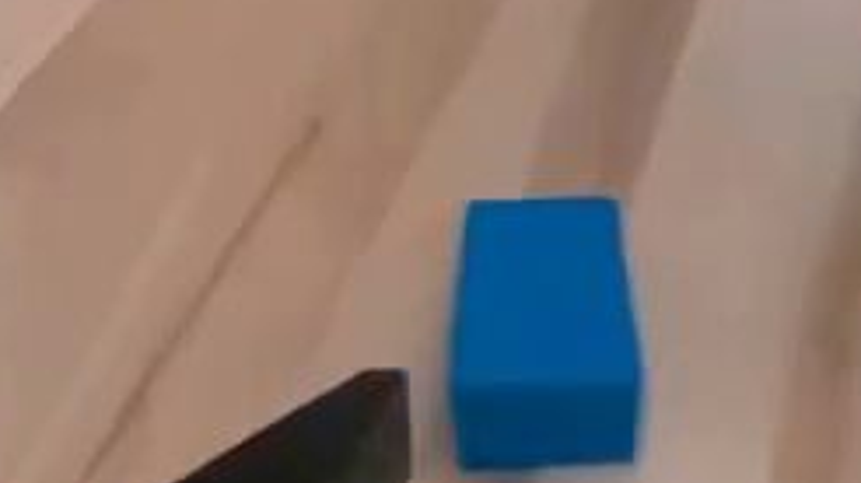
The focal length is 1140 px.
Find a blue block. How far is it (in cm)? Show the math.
Position in the image: (547, 327)
Edge pixels: (453, 334), (635, 334)
Size in pixels = 635 - 453 = 182 px
Actual size: about 2.9 cm
Distance = focal length * actual size / size in pixels = 1140 * 2.9 / 182 = 18.2 cm
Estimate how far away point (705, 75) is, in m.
0.251
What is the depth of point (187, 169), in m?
0.233
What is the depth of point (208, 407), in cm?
19.5
